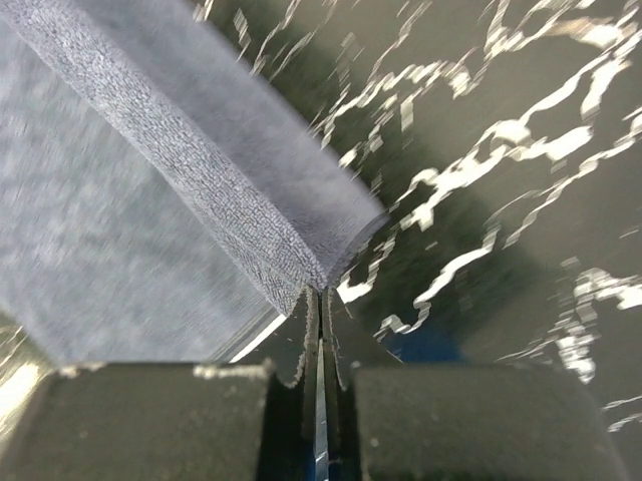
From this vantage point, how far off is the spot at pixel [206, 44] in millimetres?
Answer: Approx. 215 millimeters
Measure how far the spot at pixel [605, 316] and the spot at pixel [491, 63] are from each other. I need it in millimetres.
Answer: Approx. 165 millimeters
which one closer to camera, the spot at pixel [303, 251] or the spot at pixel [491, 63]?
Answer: The spot at pixel [303, 251]
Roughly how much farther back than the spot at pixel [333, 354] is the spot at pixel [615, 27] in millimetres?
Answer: Approx. 140 millimeters
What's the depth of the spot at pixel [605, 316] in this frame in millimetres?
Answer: Approx. 232 millimeters
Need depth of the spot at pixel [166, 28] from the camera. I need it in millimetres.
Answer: Approx. 208 millimeters
